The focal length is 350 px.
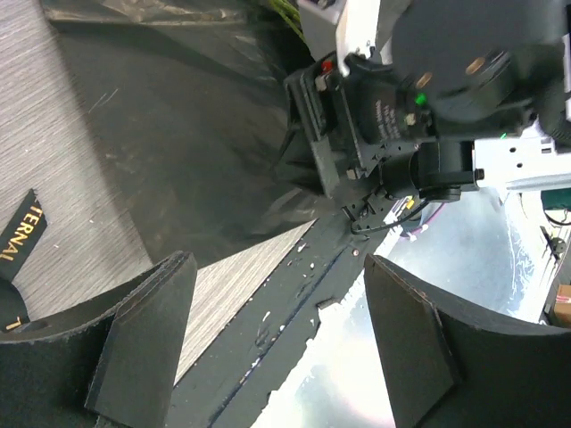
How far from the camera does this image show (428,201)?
0.452m

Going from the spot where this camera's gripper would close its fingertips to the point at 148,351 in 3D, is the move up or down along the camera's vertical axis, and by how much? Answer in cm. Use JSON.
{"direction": "down", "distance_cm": 2.0}

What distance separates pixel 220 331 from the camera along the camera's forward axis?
0.380 meters

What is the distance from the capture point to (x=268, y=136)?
0.426 m

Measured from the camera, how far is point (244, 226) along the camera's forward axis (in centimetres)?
40.2

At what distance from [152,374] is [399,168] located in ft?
1.461

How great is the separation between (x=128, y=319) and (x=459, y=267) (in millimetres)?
653

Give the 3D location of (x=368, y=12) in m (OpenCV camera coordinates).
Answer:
(0.059, -0.146, 0.250)

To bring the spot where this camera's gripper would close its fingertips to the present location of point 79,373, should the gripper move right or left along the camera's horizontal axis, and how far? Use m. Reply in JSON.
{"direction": "left", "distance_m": 0.035}

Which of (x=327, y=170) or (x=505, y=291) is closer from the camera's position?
(x=327, y=170)

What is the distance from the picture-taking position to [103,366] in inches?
2.87

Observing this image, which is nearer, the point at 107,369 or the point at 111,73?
the point at 107,369

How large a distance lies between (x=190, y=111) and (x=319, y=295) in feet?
0.897

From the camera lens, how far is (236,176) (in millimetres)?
401

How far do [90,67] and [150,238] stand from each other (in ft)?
0.556

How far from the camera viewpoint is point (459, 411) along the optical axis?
0.238 ft

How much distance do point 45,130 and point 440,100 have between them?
1.032 feet

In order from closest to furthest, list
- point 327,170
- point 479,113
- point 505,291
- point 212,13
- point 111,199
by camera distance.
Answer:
point 479,113 → point 327,170 → point 111,199 → point 212,13 → point 505,291

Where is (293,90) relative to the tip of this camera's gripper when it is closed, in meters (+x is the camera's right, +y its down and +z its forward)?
(0.009, -0.106, 0.096)

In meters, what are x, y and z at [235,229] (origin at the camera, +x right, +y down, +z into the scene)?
(-0.057, 0.015, 0.397)

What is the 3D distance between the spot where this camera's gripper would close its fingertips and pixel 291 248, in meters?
0.288

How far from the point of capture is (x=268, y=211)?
421 millimetres

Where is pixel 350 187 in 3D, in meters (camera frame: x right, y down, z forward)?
(0.087, -0.039, 0.482)

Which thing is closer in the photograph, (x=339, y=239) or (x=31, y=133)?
(x=31, y=133)

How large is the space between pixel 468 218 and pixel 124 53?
0.620 meters

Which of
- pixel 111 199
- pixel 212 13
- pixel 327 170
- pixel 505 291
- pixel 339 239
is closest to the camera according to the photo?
pixel 327 170

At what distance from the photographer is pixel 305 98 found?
0.244m
